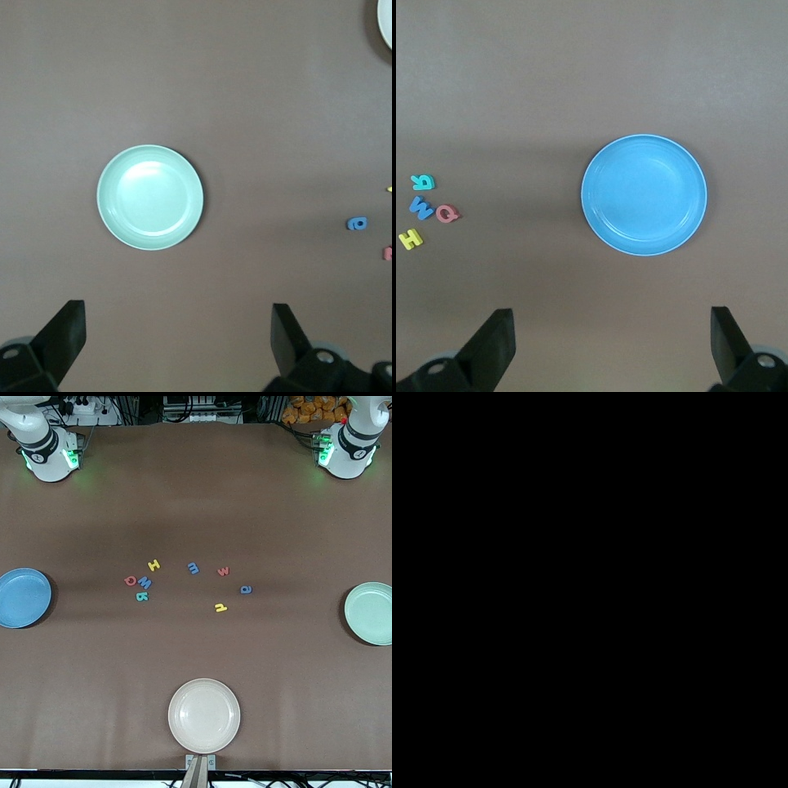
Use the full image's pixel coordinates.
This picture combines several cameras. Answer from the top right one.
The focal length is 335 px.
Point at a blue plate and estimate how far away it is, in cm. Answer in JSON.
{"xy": [645, 194], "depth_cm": 54.4}
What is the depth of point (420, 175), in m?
0.566
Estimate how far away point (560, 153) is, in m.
0.544
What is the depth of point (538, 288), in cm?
60.3
